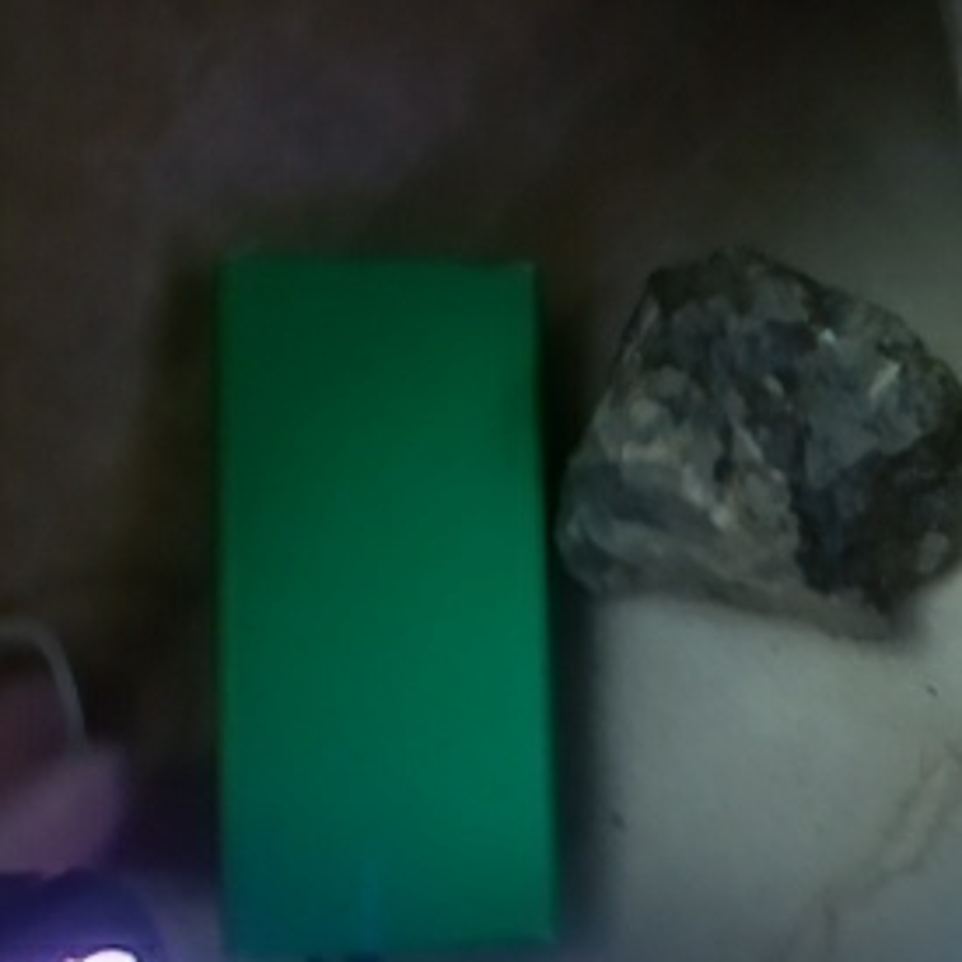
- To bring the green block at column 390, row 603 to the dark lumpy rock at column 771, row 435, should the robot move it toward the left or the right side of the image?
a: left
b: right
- b
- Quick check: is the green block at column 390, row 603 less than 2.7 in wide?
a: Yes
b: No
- a
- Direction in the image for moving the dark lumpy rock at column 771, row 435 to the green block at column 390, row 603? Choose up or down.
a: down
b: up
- a
